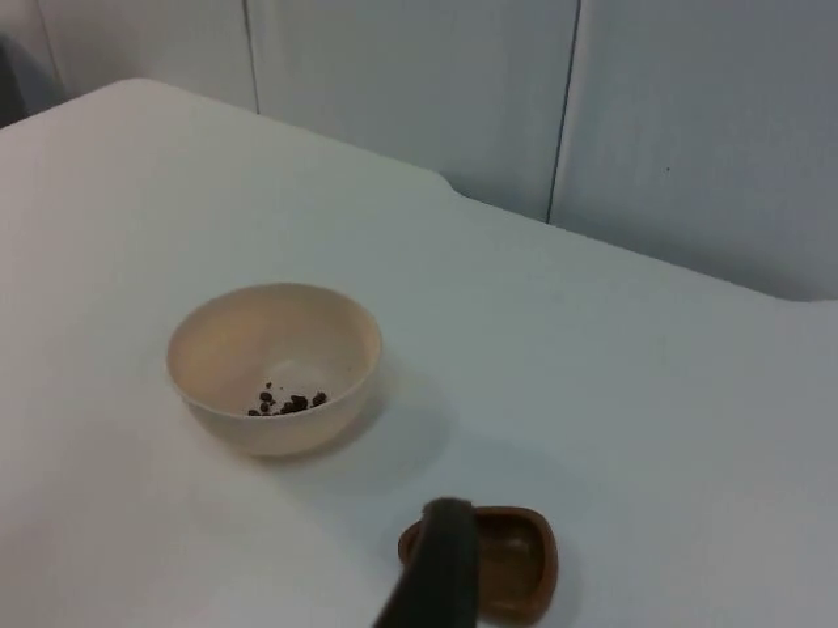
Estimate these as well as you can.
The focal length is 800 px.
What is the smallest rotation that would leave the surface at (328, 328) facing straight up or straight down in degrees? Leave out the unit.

74

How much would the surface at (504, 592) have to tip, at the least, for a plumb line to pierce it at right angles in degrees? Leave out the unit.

30

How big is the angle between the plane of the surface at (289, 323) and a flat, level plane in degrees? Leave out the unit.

75

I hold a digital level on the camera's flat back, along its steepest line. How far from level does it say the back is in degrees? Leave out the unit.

52

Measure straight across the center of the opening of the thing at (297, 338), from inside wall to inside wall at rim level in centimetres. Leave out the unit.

13.5

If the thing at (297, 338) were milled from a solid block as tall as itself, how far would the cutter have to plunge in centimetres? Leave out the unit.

6.5

